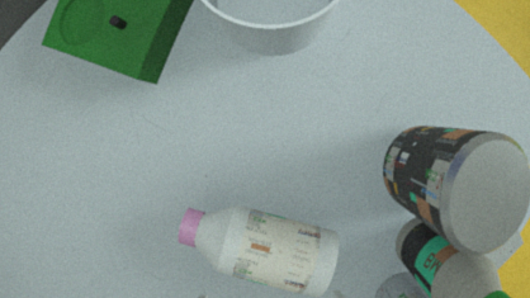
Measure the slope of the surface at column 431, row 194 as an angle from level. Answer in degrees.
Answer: about 90 deg
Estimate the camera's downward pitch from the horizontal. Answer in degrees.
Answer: about 84 deg
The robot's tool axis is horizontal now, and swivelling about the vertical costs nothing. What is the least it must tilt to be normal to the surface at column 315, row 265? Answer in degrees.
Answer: about 72 deg
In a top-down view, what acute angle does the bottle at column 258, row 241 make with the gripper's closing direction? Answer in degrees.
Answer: about 16 deg
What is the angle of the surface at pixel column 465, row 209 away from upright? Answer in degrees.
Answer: about 90 deg
